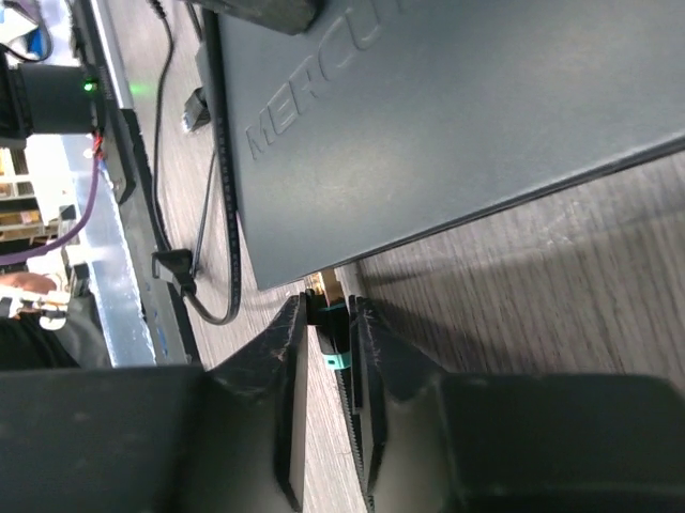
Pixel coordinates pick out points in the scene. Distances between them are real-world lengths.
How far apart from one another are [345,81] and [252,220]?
71 millimetres

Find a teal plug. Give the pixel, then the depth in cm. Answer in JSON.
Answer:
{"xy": [336, 341], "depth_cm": 14.1}

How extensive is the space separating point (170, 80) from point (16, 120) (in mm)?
191

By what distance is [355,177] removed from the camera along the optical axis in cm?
10.5

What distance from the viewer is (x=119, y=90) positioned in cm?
37.2

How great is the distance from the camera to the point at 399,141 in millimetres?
91

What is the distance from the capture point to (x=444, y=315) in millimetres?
124

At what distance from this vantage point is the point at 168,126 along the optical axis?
0.945ft

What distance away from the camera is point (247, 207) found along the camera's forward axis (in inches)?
6.14

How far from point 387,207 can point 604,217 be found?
0.045 meters

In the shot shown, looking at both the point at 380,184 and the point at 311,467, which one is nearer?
the point at 380,184

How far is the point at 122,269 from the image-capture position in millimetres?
506

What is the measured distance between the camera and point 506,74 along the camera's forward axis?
0.070 m

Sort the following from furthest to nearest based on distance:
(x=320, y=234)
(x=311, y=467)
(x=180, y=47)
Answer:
(x=180, y=47), (x=311, y=467), (x=320, y=234)

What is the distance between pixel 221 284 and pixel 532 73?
0.232 m

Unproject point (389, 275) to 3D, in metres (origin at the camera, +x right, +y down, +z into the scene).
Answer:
(0.015, 0.006, 0.139)

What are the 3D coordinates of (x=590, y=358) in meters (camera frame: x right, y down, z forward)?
(0.055, 0.023, 0.092)

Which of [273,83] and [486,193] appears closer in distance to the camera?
[486,193]
